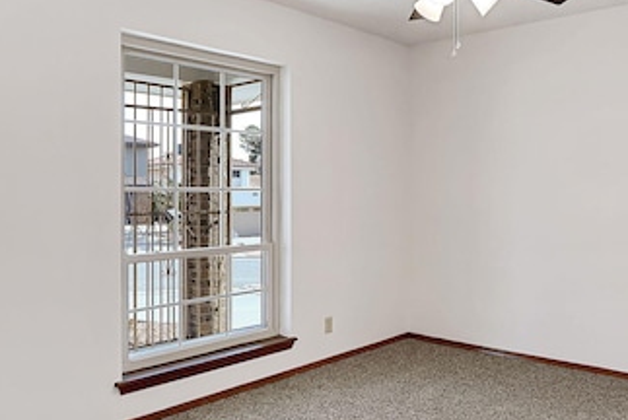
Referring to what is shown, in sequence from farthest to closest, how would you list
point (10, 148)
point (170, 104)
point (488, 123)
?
point (488, 123), point (170, 104), point (10, 148)

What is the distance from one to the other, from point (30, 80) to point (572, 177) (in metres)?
3.24

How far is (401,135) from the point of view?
16.5 ft

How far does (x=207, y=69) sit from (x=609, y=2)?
2.61 metres

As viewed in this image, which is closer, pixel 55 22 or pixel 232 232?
pixel 55 22

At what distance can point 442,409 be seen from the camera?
3475 mm

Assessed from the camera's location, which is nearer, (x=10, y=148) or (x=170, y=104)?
(x=10, y=148)

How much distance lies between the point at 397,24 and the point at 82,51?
2155 mm

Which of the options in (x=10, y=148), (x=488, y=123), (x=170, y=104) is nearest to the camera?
(x=10, y=148)

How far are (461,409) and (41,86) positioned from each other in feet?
8.96

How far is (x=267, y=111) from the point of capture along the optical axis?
428 cm

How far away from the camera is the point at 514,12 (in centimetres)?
397

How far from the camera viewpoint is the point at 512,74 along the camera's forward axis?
4.34 metres

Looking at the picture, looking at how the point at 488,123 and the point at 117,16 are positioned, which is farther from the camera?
the point at 488,123

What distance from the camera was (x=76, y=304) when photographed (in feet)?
10.8

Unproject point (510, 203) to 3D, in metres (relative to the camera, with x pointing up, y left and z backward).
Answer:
(0.05, -1.47, -4.41)

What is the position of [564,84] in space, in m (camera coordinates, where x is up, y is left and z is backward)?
(0.88, -1.75, -4.03)

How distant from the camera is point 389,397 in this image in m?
3.72

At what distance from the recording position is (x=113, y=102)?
3391 millimetres

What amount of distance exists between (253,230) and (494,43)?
2.24 metres

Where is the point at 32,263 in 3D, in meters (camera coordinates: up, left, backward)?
(-0.24, 1.27, -3.14)

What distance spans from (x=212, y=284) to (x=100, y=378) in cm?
88

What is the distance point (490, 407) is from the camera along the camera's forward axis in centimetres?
345
